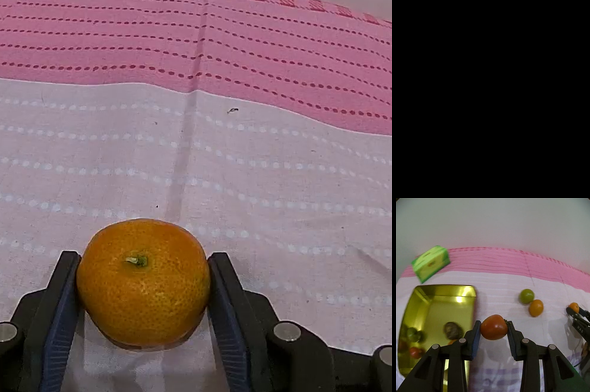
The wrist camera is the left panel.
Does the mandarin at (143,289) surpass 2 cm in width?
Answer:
Yes.
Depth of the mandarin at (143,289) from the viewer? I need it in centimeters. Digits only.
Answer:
9.4
